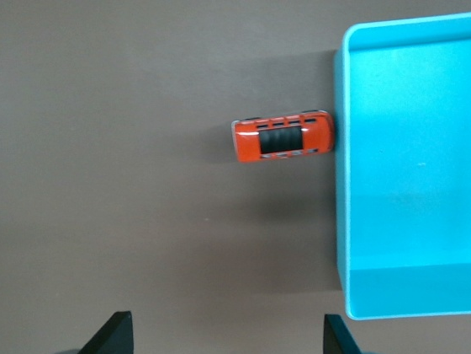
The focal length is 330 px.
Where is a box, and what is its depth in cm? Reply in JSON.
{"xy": [419, 168], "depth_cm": 42.9}
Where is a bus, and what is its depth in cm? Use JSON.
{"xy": [283, 139], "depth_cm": 36.4}
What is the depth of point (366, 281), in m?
0.45
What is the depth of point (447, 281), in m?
0.43
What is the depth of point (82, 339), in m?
0.55
